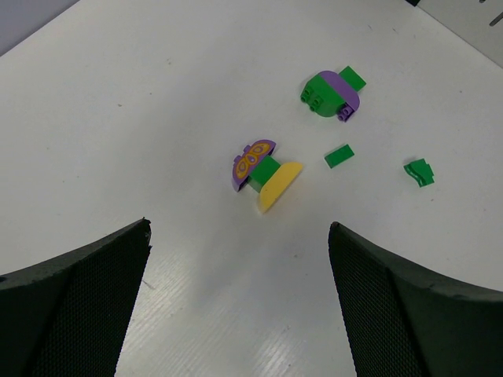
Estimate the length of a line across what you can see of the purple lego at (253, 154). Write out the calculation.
Actual size ≈ 5.8 cm
Edge pixels: (233, 179), (266, 140)
Size in pixels = √((266 − 233)² + (179 − 140)²) = 51 px
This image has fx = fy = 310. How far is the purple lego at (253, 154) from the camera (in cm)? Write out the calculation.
Depth = focal length × actual size / size in pixels = 310 × 5.8 / 51 = 35.3 cm
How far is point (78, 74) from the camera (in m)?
0.367
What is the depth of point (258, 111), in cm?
37.8
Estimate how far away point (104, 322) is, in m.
0.104
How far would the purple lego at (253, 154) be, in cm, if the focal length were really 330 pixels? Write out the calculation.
Depth = focal length × actual size / size in pixels = 330 × 5.8 / 51 = 37.5 cm
